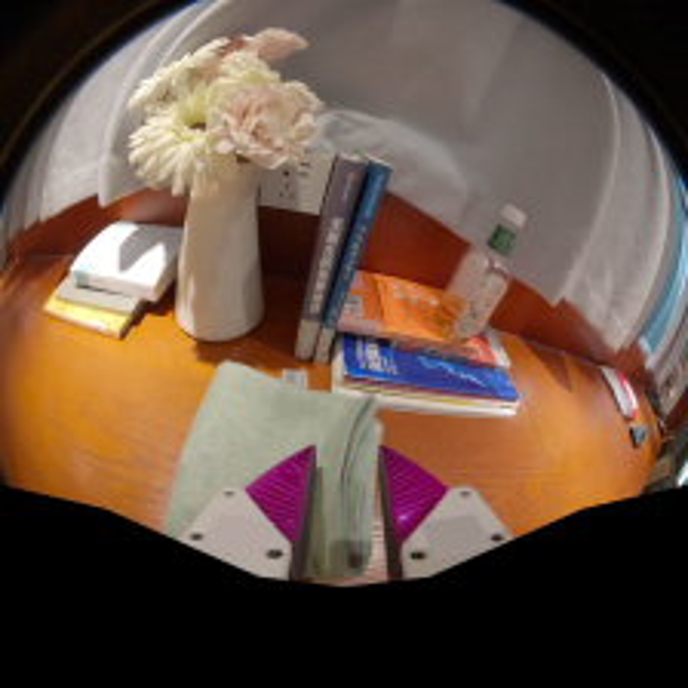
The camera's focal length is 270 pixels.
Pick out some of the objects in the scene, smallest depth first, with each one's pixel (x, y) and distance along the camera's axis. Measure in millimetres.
1. blue book: [379, 173], 185 mm
2. gray book: [348, 170], 188 mm
3. white vase: [219, 293], 282 mm
4. clear bottle: [480, 281], 299 mm
5. white power outlet: [299, 188], 309 mm
6. blue book: [370, 360], 331 mm
7. orange book: [400, 311], 381 mm

